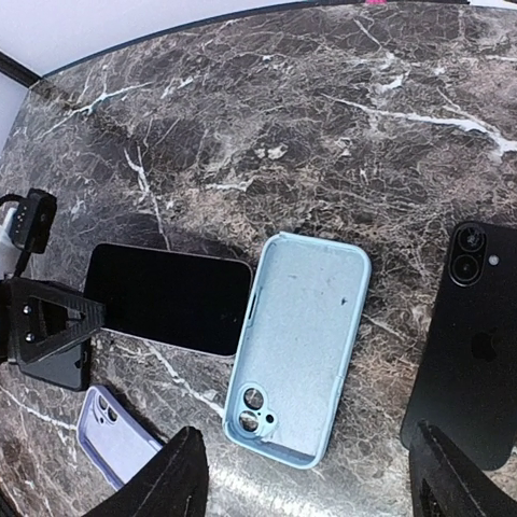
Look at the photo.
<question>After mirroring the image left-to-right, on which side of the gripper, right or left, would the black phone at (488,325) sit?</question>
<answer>left</answer>
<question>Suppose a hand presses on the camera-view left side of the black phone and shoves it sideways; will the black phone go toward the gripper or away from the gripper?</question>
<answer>away from the gripper</answer>
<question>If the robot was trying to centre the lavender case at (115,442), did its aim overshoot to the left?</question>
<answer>no</answer>
